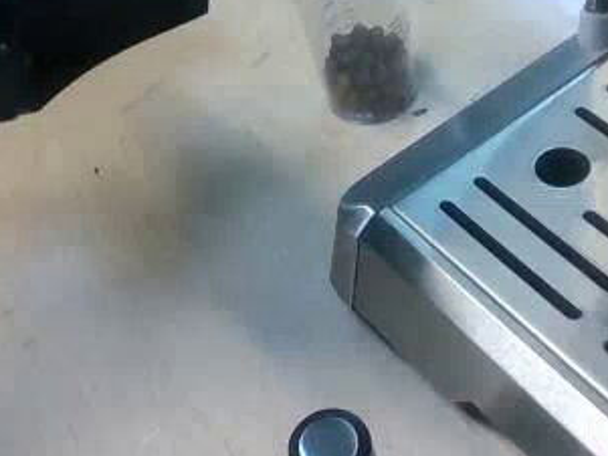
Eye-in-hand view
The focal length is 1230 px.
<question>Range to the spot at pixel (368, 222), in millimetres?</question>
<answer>434 millimetres.</answer>
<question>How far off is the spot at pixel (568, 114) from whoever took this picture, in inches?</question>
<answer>17.6 inches.</answer>
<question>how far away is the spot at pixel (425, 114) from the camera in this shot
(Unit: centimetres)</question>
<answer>53.9 centimetres.</answer>
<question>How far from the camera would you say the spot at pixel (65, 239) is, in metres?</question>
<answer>0.533 metres.</answer>
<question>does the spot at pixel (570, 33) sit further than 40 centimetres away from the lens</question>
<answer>Yes.</answer>
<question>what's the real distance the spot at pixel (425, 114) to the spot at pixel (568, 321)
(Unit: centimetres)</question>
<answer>17.0 centimetres.</answer>
